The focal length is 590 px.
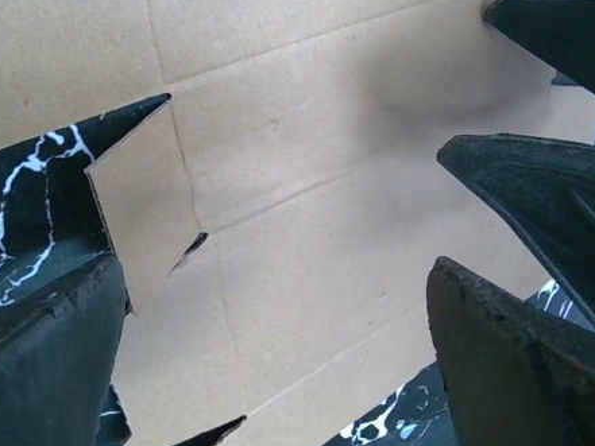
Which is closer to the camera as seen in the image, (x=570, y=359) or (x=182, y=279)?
(x=570, y=359)

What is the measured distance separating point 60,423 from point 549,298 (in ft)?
1.085

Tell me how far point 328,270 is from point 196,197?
0.072 meters

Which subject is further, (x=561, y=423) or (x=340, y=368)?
(x=340, y=368)

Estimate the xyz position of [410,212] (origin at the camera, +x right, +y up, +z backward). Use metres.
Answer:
(0.046, 0.005, -0.241)

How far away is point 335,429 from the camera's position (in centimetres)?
28.5

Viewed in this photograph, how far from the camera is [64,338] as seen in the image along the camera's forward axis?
10.8 centimetres

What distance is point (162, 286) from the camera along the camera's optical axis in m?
0.183

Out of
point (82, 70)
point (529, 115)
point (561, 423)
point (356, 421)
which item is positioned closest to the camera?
point (561, 423)

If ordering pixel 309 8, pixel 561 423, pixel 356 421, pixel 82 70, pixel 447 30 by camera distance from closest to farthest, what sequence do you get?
pixel 561 423 → pixel 82 70 → pixel 309 8 → pixel 447 30 → pixel 356 421

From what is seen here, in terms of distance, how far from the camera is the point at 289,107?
0.592ft

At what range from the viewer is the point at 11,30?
0.410 ft

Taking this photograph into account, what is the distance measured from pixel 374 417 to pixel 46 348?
0.236m

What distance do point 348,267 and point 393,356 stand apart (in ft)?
0.243

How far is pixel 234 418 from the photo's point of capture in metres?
0.237

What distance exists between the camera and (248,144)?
178 millimetres

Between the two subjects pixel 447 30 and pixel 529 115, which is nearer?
pixel 447 30

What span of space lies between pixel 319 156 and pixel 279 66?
0.123ft

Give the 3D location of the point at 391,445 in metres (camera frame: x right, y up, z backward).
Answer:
(0.053, -0.125, -0.336)

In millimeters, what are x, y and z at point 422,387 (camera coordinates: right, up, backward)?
(68, -90, -325)

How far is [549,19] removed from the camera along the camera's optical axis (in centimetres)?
20.4

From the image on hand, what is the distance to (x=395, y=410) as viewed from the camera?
1.044 ft

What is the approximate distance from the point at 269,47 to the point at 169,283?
7.9 centimetres
